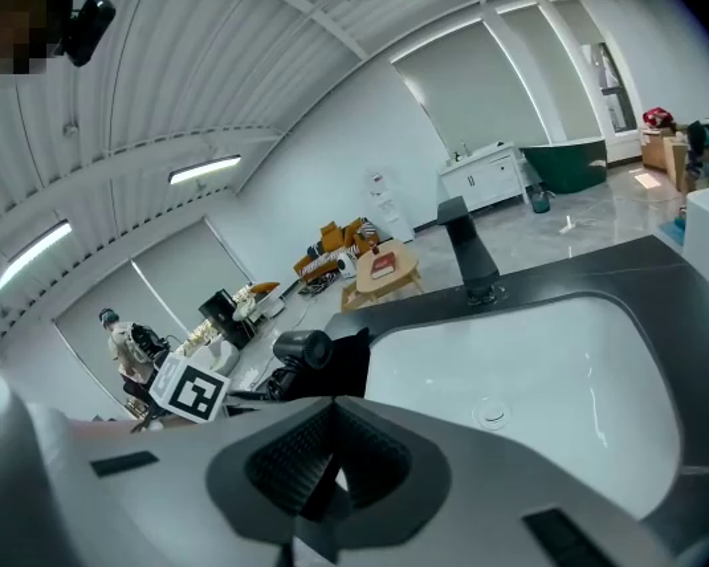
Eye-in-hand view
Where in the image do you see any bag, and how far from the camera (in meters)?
column 346, row 351, 0.38 m
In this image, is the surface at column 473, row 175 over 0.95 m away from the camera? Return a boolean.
True
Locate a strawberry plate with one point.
I can't see the strawberry plate here.
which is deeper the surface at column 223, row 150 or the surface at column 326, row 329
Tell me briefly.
The surface at column 223, row 150, it's more distant.
